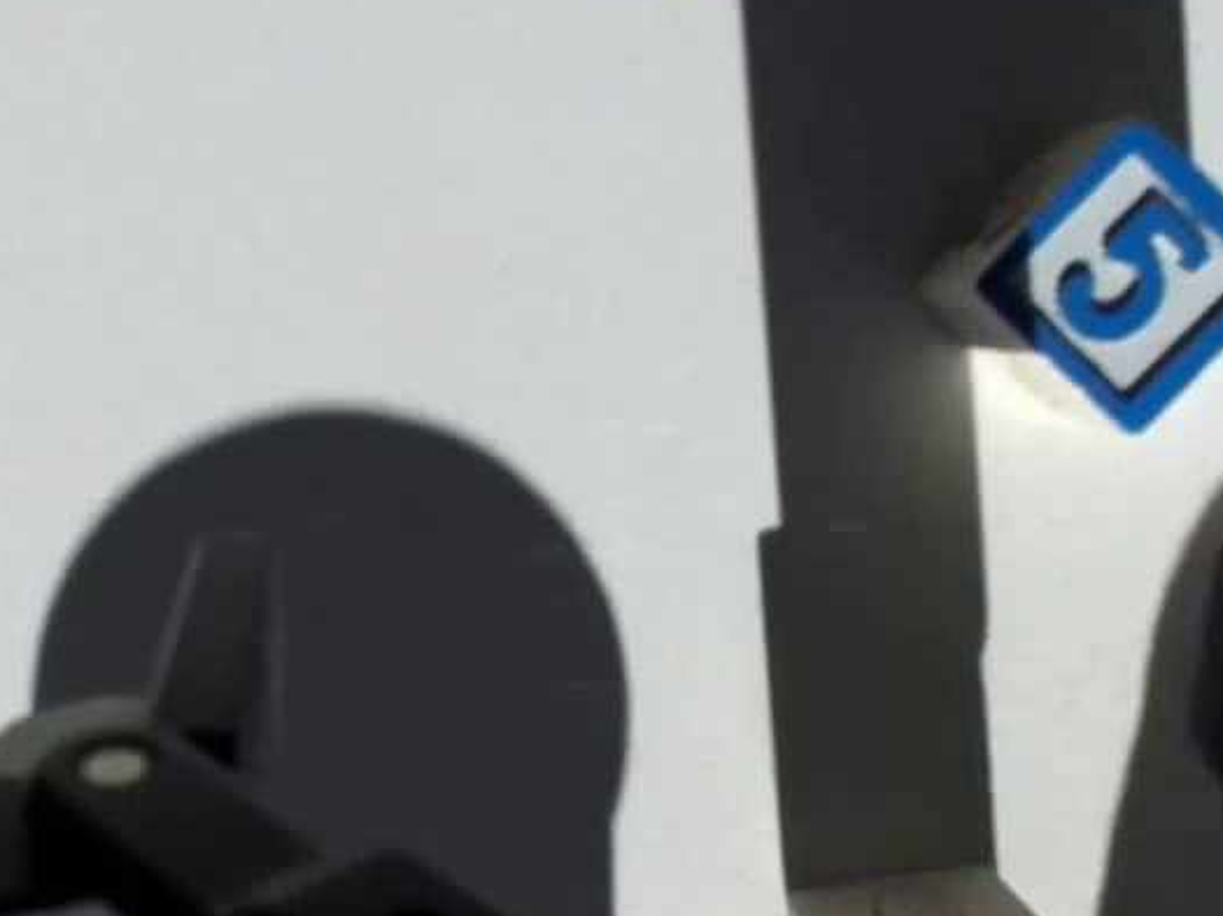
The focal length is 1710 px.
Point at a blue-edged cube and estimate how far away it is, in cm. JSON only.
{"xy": [1119, 271], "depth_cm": 21.6}
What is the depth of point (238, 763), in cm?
12.7
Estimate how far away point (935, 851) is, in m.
0.252
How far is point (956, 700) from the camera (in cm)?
25.0
